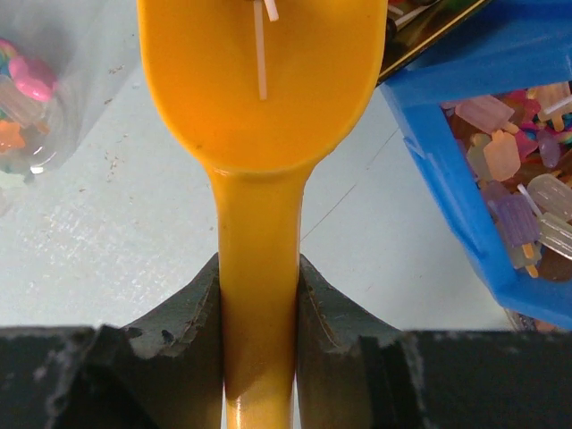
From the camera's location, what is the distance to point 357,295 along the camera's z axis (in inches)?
11.60

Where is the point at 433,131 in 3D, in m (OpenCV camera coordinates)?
(0.067, -0.038, 0.179)

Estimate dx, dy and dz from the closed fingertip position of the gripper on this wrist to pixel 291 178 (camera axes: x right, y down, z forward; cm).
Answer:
(1.2, -2.7, -5.3)

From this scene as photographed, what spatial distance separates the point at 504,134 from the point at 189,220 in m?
0.19

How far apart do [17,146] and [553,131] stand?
0.968ft

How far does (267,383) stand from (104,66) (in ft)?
0.62

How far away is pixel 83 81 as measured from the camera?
209mm

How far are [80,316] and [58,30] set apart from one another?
205 millimetres

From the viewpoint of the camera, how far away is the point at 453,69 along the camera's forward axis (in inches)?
5.70

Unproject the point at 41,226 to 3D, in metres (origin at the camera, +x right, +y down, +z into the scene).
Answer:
(-0.166, 0.008, 0.250)

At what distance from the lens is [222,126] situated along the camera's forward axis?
0.10m

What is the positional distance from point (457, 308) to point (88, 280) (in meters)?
0.28

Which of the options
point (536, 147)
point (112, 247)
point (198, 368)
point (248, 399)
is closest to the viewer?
point (198, 368)

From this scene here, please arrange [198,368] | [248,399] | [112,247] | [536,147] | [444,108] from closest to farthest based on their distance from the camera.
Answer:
[198,368]
[248,399]
[444,108]
[536,147]
[112,247]

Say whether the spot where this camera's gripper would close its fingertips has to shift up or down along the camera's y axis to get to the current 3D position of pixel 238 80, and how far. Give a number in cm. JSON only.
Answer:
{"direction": "up", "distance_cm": 5.2}

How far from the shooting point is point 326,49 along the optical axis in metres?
0.10

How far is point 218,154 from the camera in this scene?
9.4 centimetres

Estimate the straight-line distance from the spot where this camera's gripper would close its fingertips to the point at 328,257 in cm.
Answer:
13.4

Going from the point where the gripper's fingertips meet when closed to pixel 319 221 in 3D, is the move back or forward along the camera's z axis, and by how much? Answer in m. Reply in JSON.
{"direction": "forward", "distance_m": 0.113}

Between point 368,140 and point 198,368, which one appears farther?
point 368,140

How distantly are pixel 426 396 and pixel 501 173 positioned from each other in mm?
207

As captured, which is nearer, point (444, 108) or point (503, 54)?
point (503, 54)

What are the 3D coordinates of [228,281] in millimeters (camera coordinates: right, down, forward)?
(-16, 18, 103)

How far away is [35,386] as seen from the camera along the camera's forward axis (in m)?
0.03

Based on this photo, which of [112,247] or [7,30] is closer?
[7,30]

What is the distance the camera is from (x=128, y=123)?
0.727 feet

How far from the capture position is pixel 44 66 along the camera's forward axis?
0.20 m
